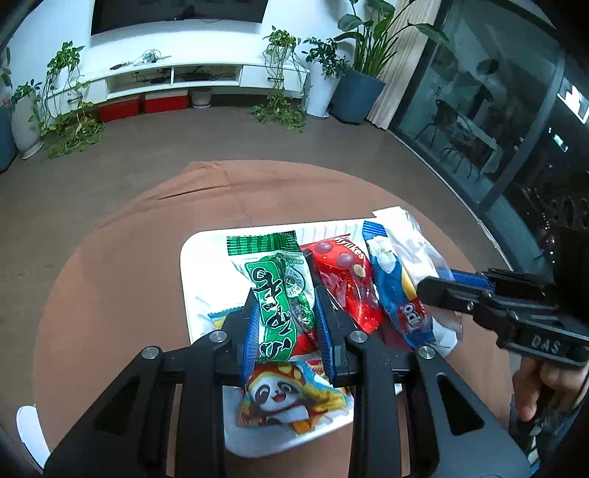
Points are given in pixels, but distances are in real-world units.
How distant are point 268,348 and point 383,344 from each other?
5.7 cm

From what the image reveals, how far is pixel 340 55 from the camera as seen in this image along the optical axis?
1.515 metres

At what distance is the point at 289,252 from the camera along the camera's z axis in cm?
12.8

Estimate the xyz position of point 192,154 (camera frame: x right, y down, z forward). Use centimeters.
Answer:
(-51.7, -44.8, 110.1)

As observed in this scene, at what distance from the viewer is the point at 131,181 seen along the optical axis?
2.894ft

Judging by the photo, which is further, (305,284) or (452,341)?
(452,341)

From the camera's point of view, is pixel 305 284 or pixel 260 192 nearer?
pixel 305 284

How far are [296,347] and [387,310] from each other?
0.405 feet

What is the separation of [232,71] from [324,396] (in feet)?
6.395

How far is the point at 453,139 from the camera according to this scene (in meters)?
1.867

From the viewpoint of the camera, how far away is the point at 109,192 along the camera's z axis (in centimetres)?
81.0

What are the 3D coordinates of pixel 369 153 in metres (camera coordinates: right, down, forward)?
(0.653, -0.674, 1.663)

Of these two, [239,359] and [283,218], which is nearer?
[239,359]

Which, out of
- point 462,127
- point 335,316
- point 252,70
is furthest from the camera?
point 462,127

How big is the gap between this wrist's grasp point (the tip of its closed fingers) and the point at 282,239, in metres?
0.034

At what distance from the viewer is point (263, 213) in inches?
11.61

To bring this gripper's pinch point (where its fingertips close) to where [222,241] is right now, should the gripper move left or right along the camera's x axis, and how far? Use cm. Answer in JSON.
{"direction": "left", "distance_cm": 6.5}

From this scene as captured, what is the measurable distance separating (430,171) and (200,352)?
2.475 m

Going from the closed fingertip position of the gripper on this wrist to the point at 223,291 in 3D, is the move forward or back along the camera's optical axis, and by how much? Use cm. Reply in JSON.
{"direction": "forward", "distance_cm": 6.6}

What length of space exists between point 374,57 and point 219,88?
1370 millimetres

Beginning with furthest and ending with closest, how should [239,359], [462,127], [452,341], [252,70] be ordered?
[462,127] → [252,70] → [452,341] → [239,359]

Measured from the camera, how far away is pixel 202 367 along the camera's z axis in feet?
0.201

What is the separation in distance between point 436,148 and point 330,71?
1512 mm

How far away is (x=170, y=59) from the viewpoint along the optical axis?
107.7cm

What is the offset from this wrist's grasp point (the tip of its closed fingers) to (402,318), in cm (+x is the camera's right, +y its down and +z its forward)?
(10.2, 3.8, 4.6)

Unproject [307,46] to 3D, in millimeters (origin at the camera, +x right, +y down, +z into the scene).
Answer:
(164, -1576, 1385)

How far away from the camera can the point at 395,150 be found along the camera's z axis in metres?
1.931
